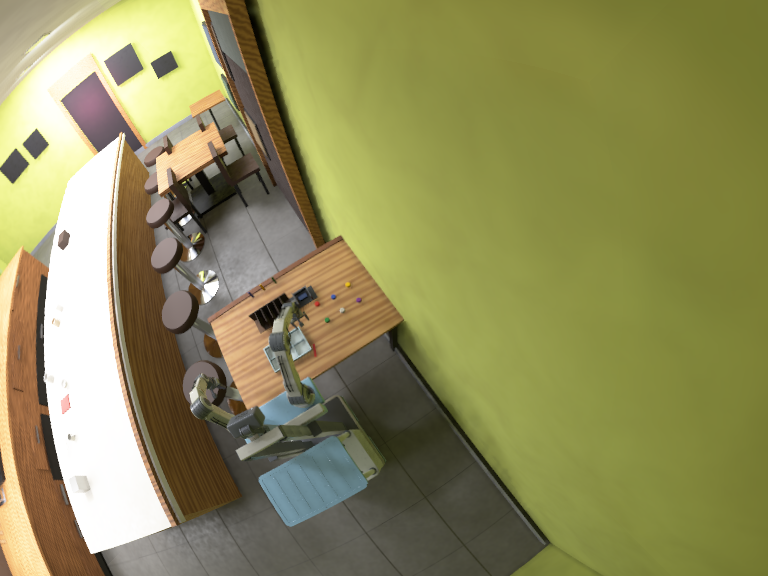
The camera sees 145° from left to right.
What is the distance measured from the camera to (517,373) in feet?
3.02

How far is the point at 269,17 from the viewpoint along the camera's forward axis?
93.6 cm

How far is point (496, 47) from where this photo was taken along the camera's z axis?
0.34 metres

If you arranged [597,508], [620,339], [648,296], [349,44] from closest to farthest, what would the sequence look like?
[648,296] → [620,339] → [349,44] → [597,508]

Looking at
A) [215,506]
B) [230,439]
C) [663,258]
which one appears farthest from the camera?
[230,439]

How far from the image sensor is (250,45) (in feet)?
3.65

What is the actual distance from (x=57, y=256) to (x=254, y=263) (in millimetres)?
2837

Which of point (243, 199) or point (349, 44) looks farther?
point (243, 199)

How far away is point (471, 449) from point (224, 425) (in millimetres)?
1878

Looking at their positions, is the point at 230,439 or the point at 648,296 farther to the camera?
the point at 230,439

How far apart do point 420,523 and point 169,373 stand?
2.59 m

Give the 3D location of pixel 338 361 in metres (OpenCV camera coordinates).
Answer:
(-0.286, 0.463, 1.864)

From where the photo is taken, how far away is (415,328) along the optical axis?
183.6 cm

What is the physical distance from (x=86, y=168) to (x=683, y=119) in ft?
20.43

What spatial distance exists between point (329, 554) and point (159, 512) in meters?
1.47

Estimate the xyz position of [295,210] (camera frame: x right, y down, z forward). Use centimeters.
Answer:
(-100.5, -88.0, 328.4)

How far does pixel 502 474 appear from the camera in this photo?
6.449 feet

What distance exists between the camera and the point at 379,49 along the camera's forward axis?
575 millimetres

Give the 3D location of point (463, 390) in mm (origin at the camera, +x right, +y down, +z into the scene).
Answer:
(457, 589, 1644)

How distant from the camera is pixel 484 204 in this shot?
2.065ft

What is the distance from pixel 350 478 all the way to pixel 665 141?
62.44 inches

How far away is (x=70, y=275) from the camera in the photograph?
206.1 centimetres

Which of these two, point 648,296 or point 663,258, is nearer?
point 663,258
